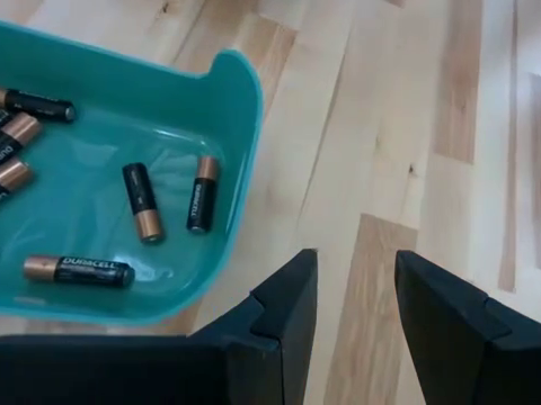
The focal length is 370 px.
Were the black copper-ended battery at (142, 198) moved across to the gripper's other side, would it appear left of the gripper in the image?
=> no
Which direction in the camera image, left or right, would you advise sending the gripper so it ends up farther from the black copper-ended battery at (142, 198)?
=> right
